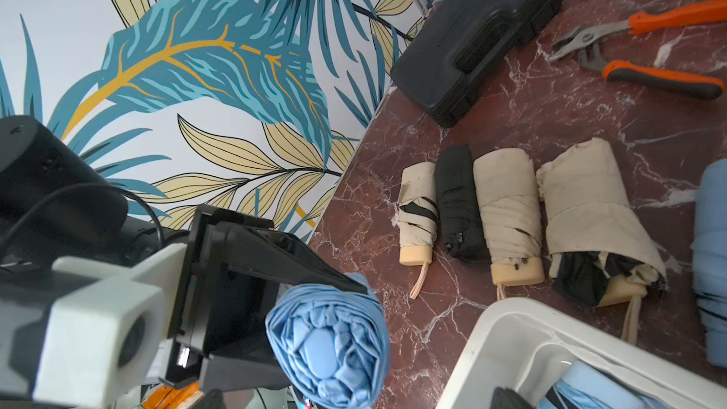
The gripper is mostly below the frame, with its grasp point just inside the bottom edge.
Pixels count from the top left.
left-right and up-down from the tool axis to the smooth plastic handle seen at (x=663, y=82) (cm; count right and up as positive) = [31.8, 9.1]
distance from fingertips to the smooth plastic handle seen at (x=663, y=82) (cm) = 43.3
